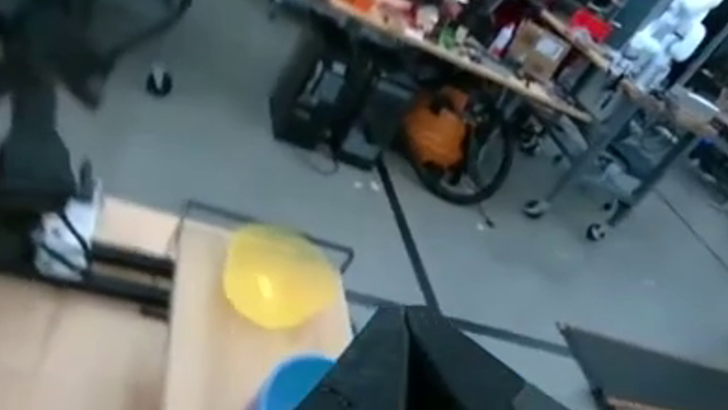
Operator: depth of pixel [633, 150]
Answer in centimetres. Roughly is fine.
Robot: 409
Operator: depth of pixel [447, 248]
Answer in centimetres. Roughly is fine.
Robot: 302
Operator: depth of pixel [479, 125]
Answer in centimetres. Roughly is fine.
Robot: 353
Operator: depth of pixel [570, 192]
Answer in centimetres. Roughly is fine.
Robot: 442
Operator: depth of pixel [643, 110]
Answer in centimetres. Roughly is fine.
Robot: 364
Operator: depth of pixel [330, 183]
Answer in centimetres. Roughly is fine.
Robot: 296
